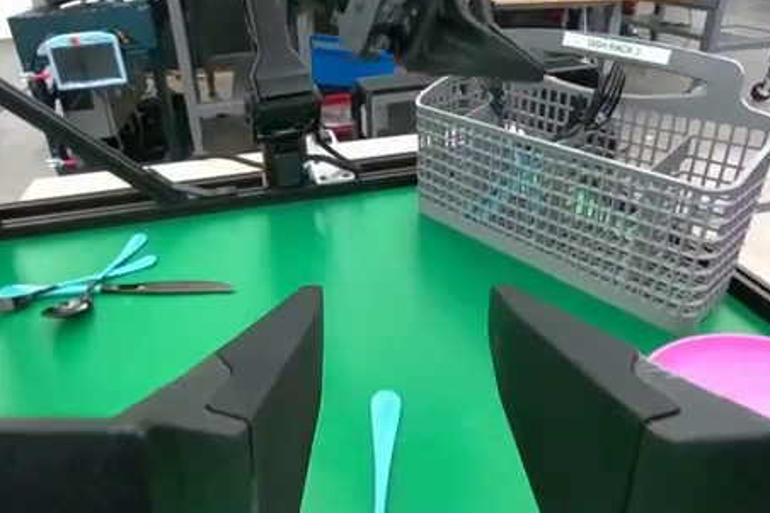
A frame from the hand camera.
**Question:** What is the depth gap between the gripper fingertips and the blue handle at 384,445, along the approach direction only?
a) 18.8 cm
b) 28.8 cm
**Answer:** a

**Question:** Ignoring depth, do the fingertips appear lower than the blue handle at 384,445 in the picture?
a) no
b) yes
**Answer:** a

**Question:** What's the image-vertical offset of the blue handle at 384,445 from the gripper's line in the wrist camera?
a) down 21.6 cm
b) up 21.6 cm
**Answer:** a

